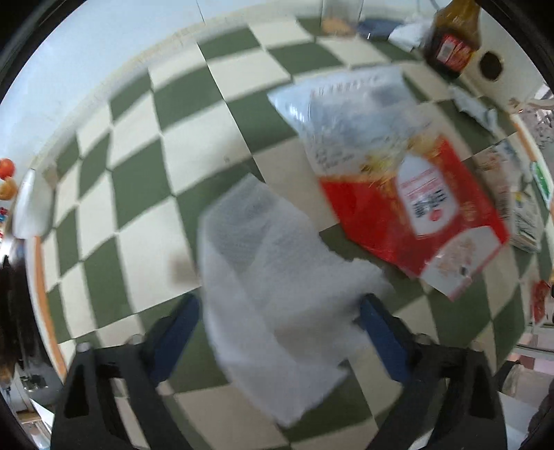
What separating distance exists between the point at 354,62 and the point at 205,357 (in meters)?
0.343

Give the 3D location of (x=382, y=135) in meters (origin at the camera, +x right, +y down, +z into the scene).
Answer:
(0.091, -0.086, 0.156)

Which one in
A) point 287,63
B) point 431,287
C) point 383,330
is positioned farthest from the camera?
point 287,63

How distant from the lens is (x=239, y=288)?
0.452ft

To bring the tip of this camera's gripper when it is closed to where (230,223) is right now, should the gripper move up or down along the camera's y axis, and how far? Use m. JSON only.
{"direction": "up", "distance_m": 0.042}

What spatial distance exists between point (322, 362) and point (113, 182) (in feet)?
0.871

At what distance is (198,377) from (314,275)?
135 mm

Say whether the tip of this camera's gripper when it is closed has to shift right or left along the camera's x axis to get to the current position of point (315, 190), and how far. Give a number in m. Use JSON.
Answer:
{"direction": "right", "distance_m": 0.029}

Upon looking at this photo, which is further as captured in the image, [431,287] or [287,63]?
[287,63]

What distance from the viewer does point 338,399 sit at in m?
0.132

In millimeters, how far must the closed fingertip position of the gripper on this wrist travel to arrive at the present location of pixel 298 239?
37

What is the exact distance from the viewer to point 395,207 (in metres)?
0.144

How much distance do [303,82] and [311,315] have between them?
0.695 feet

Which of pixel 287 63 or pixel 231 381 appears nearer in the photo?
pixel 231 381

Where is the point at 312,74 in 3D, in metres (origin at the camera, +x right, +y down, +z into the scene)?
(0.036, -0.168, 0.176)

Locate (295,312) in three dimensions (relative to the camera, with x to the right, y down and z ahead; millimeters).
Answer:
(11, 51, 128)

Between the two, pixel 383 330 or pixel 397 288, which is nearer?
pixel 383 330

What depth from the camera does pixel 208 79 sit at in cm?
18.7

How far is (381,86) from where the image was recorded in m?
0.167

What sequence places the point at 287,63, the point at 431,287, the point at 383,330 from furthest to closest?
1. the point at 287,63
2. the point at 431,287
3. the point at 383,330

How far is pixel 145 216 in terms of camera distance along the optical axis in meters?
0.167

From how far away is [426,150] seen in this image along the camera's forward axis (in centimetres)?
14.9

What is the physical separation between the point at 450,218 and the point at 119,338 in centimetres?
33.3

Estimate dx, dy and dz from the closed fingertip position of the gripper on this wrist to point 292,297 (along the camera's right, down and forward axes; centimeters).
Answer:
(1.0, 0.6, 0.0)

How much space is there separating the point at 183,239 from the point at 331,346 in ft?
0.458

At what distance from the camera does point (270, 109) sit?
0.566 feet

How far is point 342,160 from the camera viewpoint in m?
0.157
